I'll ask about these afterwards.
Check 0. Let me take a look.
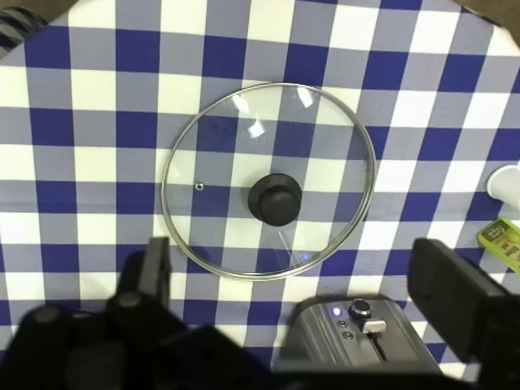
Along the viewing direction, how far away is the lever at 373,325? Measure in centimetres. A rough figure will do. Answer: About 61 cm
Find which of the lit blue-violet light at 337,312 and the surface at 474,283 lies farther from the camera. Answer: The lit blue-violet light at 337,312
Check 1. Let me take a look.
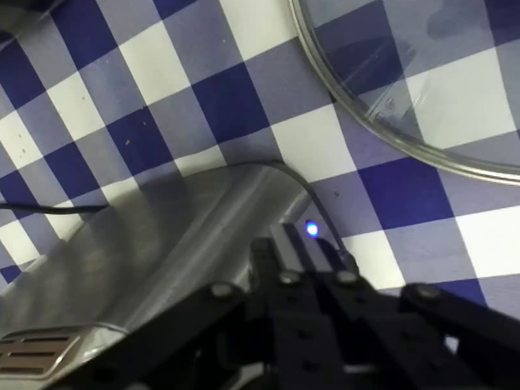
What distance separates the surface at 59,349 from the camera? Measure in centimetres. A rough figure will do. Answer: About 19 cm
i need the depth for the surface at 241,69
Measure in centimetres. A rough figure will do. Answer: About 30 cm
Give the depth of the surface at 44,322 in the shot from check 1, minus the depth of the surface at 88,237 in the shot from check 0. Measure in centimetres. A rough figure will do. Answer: -33 cm
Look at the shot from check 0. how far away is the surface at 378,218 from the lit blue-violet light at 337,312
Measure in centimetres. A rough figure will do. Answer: About 13 cm
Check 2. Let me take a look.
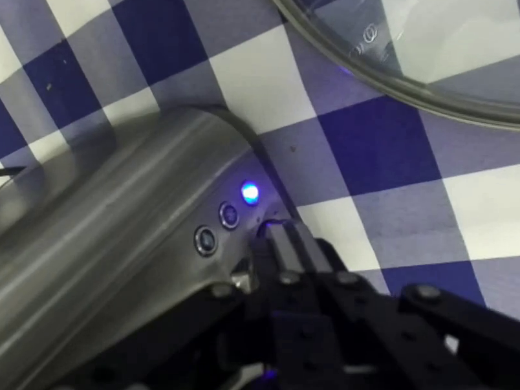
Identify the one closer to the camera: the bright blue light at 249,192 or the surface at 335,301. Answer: The surface at 335,301
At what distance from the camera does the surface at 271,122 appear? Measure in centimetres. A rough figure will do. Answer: About 24 cm
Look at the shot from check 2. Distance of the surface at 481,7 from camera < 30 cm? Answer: Yes
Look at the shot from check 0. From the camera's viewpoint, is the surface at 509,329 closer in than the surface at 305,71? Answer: Yes
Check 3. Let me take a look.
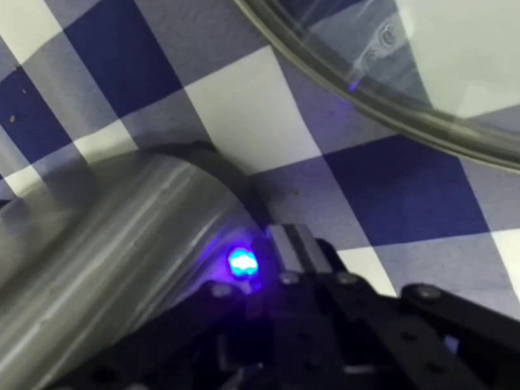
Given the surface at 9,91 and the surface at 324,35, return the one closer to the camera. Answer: The surface at 324,35
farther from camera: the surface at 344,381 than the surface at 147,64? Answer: No
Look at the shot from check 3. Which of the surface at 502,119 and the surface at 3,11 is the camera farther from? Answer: The surface at 3,11
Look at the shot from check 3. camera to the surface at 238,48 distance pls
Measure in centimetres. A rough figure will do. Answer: About 17 cm
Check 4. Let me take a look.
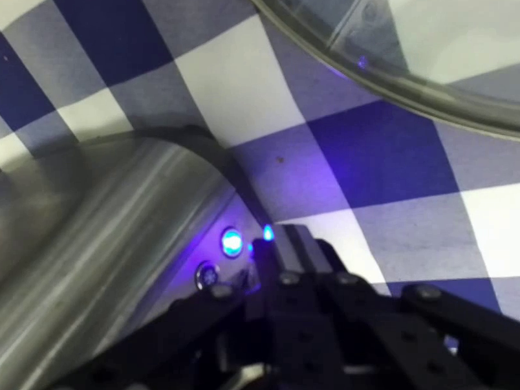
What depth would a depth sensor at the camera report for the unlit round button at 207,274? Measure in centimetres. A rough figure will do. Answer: About 17 cm
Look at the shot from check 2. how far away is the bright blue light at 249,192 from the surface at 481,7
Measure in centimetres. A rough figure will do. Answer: About 11 cm
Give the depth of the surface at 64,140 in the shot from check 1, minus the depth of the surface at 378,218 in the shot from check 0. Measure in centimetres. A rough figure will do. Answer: -24 cm
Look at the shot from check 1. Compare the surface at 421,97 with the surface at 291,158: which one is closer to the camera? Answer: The surface at 421,97
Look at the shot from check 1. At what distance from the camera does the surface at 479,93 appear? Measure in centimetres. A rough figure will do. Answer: About 26 cm
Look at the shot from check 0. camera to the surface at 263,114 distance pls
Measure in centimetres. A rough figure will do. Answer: About 52 cm
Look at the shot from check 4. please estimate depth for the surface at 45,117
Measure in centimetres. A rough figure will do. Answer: About 24 cm
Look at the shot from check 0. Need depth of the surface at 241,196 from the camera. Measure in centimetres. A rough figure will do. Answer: About 56 cm
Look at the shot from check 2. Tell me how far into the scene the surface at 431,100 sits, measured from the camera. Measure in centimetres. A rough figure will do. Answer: About 21 cm
